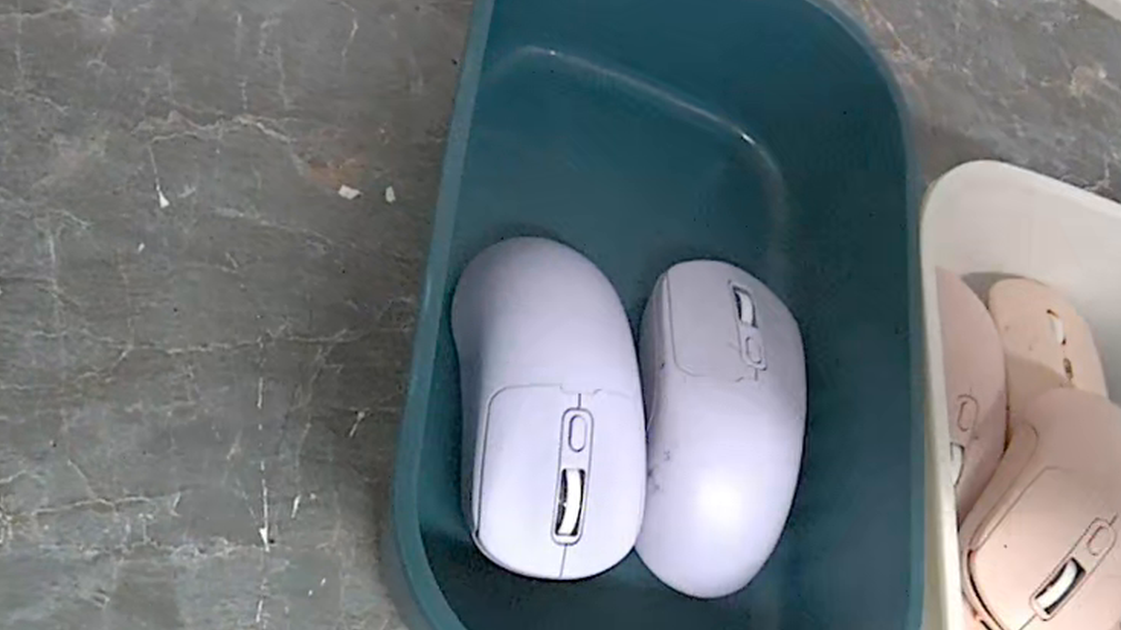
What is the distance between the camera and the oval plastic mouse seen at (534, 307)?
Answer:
Close to 32.4 centimeters.
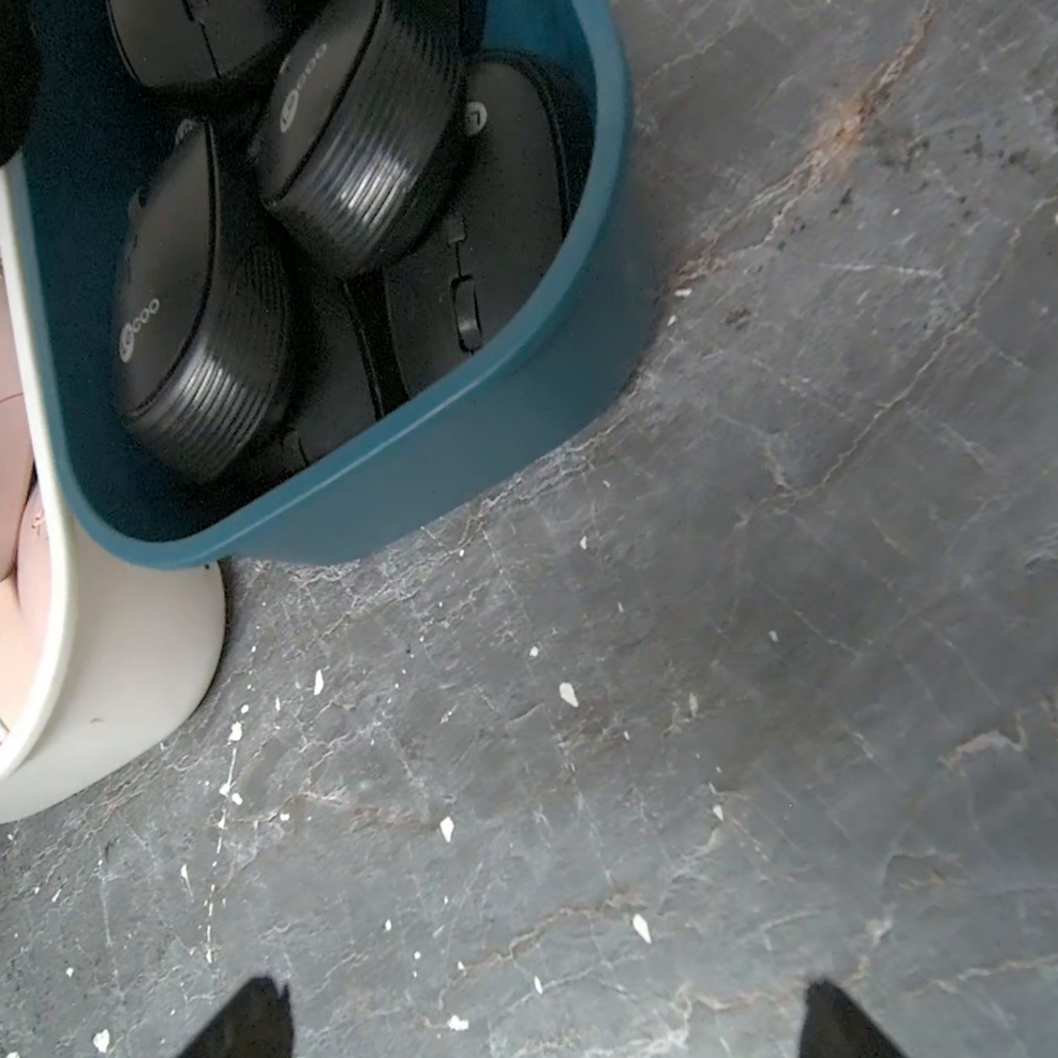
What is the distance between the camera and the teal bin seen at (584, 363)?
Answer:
Close to 16.0 centimeters.
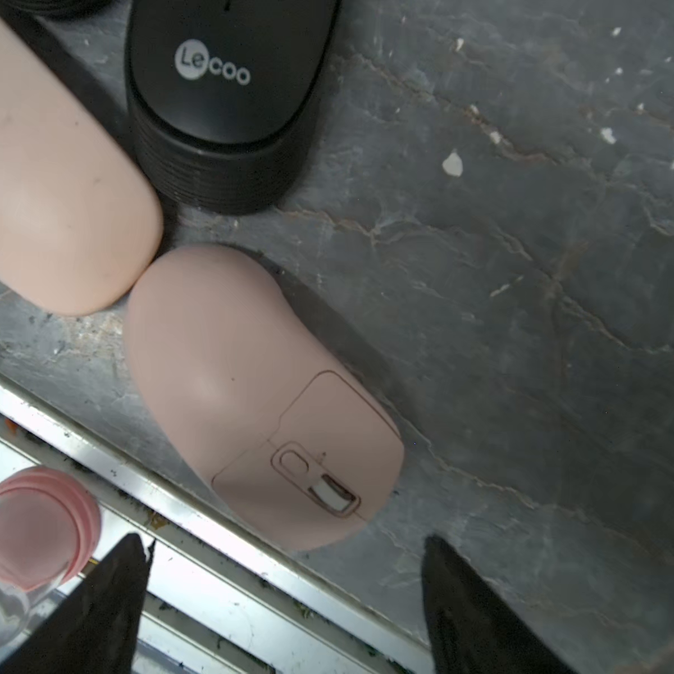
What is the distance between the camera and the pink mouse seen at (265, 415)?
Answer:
Close to 11.1 centimeters.
